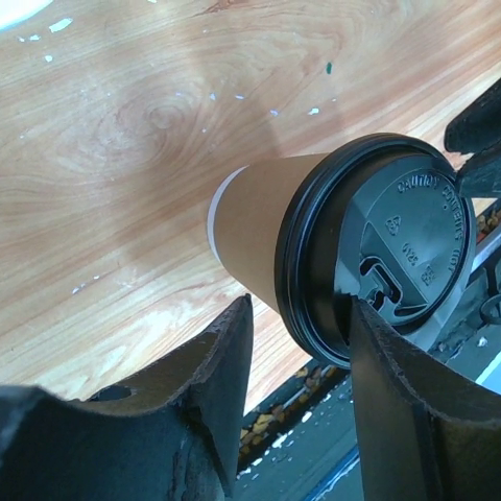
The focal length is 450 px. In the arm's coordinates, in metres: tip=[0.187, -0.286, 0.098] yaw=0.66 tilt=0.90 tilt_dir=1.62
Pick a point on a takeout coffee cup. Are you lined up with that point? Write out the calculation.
Takeout coffee cup: pixel (343, 223)
Where the gripper would land if it went straight down: (293, 304)
Offset right in the image ≈ 0.010 m
Offset up in the image ≈ 0.028 m
Image right, in the arm's axes = (cos(yaw), sin(yaw)) = (cos(0.66), sin(0.66)) = (0.790, 0.613)
Image up, in the arm's axes = (-sin(yaw), cos(yaw)) = (-0.613, 0.790)
Move = offset right · image right + offset up · image up = 0.010 · (0.790, 0.613) + 0.028 · (-0.613, 0.790) = (-0.009, 0.028) m
Target = tip + move = (0.187, -0.286) + (-0.009, 0.028) = (0.178, -0.258) m
Length of the move = √((-0.009)² + 0.028²) = 0.029 m
Lined up (within 0.02 m)? 0.029 ≥ 0.02, so no
